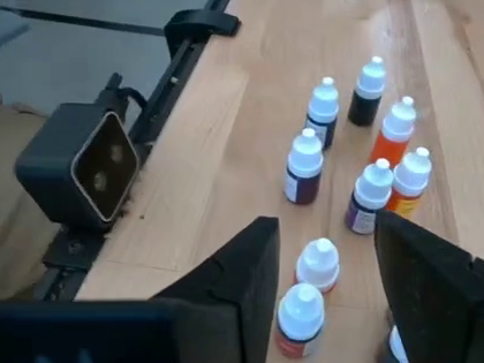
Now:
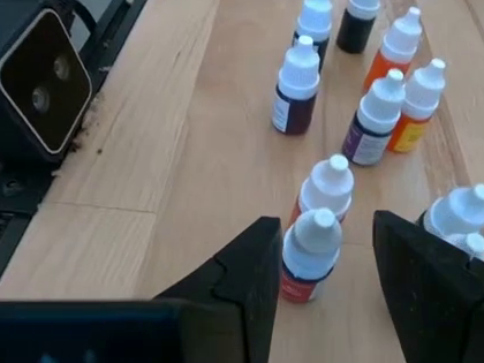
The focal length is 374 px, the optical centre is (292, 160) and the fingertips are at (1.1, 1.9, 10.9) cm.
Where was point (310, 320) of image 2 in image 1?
out of view
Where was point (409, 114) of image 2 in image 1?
[401, 192]
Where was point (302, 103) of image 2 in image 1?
[308, 180]
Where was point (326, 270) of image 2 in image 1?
[314, 332]
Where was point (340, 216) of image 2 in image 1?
[328, 286]
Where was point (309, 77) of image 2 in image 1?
[313, 160]
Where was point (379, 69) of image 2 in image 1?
[381, 146]
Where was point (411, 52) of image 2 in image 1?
[409, 132]
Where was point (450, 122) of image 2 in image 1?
[447, 192]
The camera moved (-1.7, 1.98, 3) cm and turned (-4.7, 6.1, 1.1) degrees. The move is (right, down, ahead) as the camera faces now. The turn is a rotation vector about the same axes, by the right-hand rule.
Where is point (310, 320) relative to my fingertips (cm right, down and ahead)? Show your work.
Match in image 1: out of view, so can't triangulate
Depth by eye ≈ 13.2 cm
Right of the camera = (x - centre x) × depth / focal length = (310 - 292) × 13.2 / 374 = 0.6 cm
Down from the camera = (y - centre y) × depth / focal length = (320 - 160) × 13.2 / 374 = 5.6 cm
From the fingertips = (right, down, depth) - fingertips = (0.6, 5.6, 13.2) - (1.1, 1.9, 10.9) = (-0.5, 3.7, 2.3) cm
Between the fingers? no
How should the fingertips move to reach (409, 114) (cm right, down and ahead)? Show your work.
Match in image 1: (401, 192)
Lens distortion: small
Corrected for the turn = (401, 192) rotated by (4.7, -6.1, -1.1) degrees = (359, 159)
Parallax in x = 359 - 409 = -50 px
Pixels from centre = 359 - 292 = 67 px
Depth = (focal length × move right - pixels from centre × move ahead) / parallax = (374 × (-1.7) - 67 × 3) / (-50) = (-635.8 - 201) / (-50) = -836.8 / (-50) = 16.7 cm
Right of the camera = (x - centre x) × depth / focal length = (409 - 292) × 16.7 / 374 = 5.2 cm
Down from the camera = (y - centre y) × depth / focal length = (114 - 160) × 16.7 / 374 = -2.1 cm
From the fingertips = (right, down, depth) - fingertips = (5.2, -2.1, 16.7) - (1.1, 1.9, 10.9) = (4.1, -4.0, 5.8) cm
Between the fingers? no
